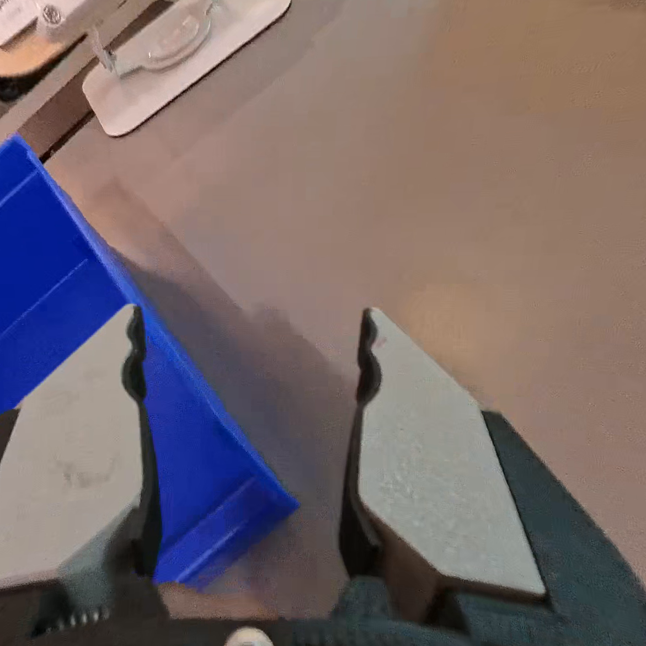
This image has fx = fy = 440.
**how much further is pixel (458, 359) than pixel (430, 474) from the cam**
15.7 centimeters

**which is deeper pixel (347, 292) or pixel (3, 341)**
Pixel (3, 341)

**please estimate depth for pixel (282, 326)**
27.3 centimeters

